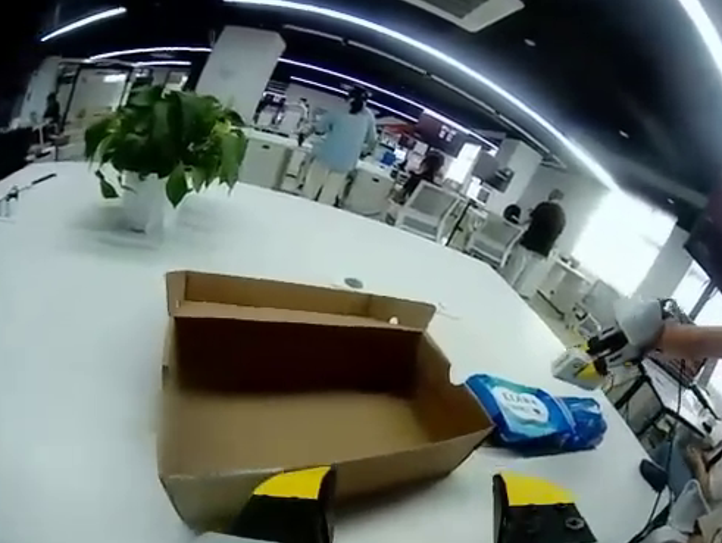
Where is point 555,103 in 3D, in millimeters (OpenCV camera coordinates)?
(2431, -2464, 3180)

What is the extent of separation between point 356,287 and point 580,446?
0.52m

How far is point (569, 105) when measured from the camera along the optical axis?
2984mm

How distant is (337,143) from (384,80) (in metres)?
3.64

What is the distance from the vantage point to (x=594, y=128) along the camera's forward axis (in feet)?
9.98

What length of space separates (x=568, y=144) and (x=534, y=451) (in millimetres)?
4914

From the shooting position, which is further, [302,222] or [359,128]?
[359,128]

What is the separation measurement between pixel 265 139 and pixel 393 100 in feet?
12.16

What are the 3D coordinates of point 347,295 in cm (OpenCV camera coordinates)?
(-2.1, 3.7, 48.5)

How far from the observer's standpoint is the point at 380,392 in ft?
1.21

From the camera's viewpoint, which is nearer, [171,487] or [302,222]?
[171,487]

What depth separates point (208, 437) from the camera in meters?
0.23

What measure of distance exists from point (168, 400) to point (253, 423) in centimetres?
10.4

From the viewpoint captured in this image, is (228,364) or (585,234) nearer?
(228,364)

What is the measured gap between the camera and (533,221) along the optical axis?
3013mm

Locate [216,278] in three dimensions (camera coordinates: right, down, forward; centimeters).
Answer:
(-19.9, 0.2, 39.6)

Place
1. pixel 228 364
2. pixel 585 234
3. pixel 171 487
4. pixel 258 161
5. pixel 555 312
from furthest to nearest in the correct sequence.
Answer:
pixel 585 234
pixel 555 312
pixel 258 161
pixel 228 364
pixel 171 487

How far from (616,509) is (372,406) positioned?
443 millimetres

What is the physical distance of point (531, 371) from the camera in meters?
0.57

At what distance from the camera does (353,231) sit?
94.3 centimetres

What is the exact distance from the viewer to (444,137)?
3.03m

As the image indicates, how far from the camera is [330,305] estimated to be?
47.4 centimetres

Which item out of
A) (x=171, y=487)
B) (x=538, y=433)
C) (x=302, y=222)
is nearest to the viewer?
(x=171, y=487)
